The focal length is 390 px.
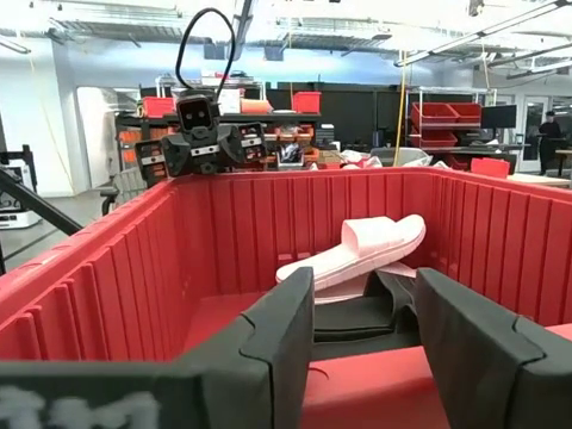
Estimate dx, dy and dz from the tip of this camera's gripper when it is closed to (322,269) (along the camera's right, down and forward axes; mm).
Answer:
(26, 53, 389)

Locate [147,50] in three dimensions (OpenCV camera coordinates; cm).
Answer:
(-195.0, -232.2, 568.1)

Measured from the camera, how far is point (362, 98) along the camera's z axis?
173.21 inches

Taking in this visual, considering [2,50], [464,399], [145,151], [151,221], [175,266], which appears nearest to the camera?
[464,399]

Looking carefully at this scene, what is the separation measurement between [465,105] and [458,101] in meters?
0.506

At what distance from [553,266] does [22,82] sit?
21.187 ft

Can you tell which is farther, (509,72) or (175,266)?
(509,72)

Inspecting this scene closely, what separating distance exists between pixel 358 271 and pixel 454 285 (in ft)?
1.397

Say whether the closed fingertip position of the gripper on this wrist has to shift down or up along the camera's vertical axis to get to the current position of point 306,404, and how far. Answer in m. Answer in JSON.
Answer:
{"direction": "down", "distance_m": 0.026}

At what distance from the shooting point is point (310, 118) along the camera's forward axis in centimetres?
223.0

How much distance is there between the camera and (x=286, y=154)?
2.272 m

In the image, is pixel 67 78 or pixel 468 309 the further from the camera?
pixel 67 78

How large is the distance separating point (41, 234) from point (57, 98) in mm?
1999

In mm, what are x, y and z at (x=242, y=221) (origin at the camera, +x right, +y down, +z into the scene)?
(-64, 10, 598)

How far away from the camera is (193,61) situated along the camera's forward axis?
5735mm

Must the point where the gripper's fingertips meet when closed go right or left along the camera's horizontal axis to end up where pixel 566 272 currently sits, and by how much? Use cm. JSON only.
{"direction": "right", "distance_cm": 25.6}

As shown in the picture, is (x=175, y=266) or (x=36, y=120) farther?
(x=36, y=120)

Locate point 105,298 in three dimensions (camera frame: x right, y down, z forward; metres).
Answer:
(-0.113, 0.053, 0.254)

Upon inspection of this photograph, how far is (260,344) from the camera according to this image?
6.3cm

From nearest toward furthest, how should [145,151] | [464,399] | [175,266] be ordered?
[464,399], [175,266], [145,151]

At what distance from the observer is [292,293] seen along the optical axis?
85 mm

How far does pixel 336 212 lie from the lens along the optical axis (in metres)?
0.615

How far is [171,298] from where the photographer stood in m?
0.438

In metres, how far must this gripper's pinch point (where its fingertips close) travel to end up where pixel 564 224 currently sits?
0.352

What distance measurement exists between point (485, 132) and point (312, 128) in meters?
3.061

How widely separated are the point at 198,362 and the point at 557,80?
23.337 feet

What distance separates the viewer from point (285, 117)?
7.346 feet
